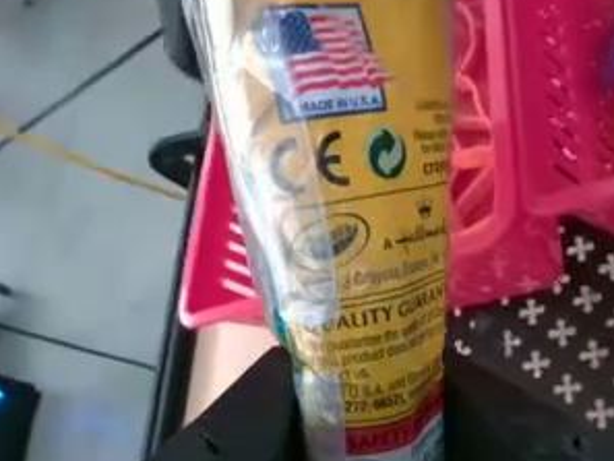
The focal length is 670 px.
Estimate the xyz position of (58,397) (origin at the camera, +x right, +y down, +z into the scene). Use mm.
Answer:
(-869, 586, 2313)

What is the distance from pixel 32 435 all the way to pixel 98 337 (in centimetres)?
43.1

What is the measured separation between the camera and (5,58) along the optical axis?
15.086 feet

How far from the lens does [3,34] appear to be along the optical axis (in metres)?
4.900

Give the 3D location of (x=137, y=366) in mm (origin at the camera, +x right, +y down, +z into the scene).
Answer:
(-528, 425, 2065)

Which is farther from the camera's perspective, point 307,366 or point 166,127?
point 166,127

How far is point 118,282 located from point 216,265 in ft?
7.301

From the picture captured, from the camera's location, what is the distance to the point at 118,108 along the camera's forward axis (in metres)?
2.966

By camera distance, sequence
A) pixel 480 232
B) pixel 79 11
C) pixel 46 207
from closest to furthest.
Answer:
pixel 480 232 → pixel 46 207 → pixel 79 11

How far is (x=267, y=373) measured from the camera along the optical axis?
0.091 metres

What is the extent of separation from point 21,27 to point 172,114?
2.665 m

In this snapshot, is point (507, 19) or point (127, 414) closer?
point (507, 19)

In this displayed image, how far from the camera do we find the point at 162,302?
2.113 m

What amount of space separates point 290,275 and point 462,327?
133 mm

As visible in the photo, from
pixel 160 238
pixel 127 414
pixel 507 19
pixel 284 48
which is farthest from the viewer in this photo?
pixel 160 238

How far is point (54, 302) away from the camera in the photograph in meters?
2.622

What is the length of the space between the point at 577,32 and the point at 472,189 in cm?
5.3

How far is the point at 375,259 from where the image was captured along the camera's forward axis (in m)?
0.081

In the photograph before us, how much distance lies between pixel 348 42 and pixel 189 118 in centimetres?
248.3

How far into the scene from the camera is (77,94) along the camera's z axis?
3403 mm

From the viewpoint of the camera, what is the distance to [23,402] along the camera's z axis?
2341 millimetres

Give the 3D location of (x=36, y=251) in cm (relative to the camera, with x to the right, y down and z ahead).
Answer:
(-120.1, 9.3, 294.7)

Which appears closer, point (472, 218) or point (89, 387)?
point (472, 218)
